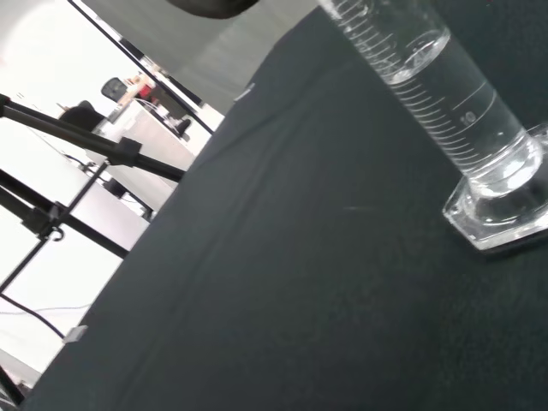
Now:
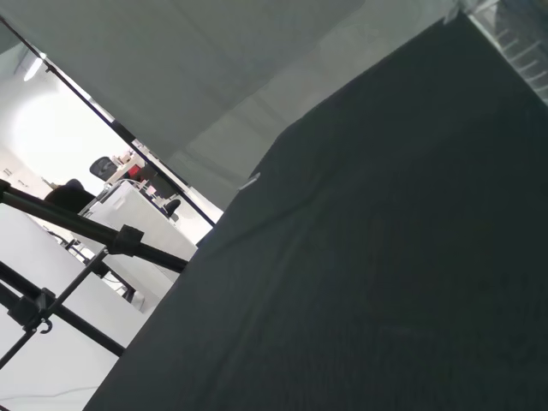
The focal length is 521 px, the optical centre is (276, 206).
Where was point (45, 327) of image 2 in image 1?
[58, 235]
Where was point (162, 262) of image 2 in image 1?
[161, 172]
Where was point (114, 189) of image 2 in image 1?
[124, 109]
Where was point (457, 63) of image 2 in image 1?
out of view
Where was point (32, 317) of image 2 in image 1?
[44, 225]
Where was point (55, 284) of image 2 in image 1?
hidden
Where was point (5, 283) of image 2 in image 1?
[17, 196]
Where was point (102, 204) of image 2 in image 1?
[113, 124]
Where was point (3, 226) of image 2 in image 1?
[18, 148]
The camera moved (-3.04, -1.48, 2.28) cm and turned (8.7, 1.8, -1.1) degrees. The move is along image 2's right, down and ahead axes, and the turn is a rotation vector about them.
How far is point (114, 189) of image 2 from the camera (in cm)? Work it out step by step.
Match in image 1: (124, 109)
Lens distortion: small
Without the rotation = (124, 109) rotated by (-8.7, -1.8, 1.1) degrees = (110, 186)
Disparity in x = 110 − 114 = -4 px, too small to triangulate
Estimated depth ≈ 261.3 cm
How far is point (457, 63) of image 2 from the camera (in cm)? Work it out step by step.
Match in image 1: out of view, so can't triangulate
Estimated depth ≈ 50.5 cm
